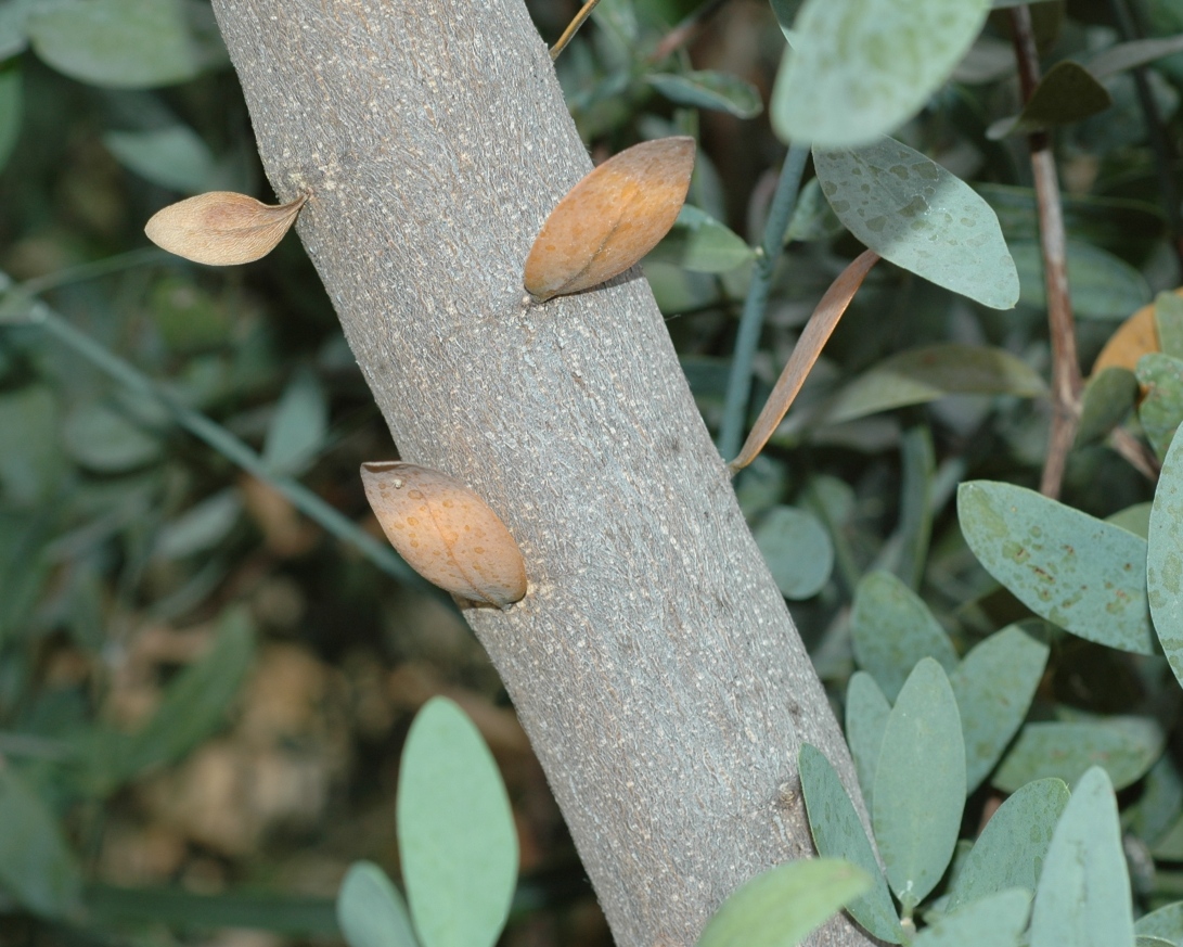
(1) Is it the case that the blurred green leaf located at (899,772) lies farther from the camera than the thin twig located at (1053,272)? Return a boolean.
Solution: False
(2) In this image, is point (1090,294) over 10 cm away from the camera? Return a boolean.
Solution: True
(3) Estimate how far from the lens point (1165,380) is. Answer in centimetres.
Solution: Somewhere near 23.9 cm.
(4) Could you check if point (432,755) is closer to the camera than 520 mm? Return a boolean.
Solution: True
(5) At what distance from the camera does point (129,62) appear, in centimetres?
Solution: Close to 30.7 cm.
